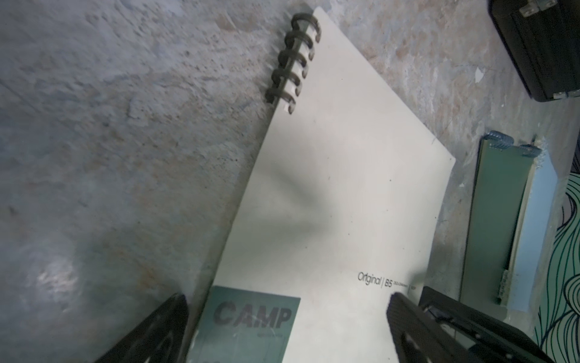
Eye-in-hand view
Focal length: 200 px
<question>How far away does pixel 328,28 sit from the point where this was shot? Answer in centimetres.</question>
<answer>12.2 cm, roughly.</answer>
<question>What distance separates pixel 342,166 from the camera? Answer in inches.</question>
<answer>Approximately 5.3 in.</answer>
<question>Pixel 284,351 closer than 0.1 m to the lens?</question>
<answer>no</answer>
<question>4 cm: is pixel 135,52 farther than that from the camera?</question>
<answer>yes</answer>
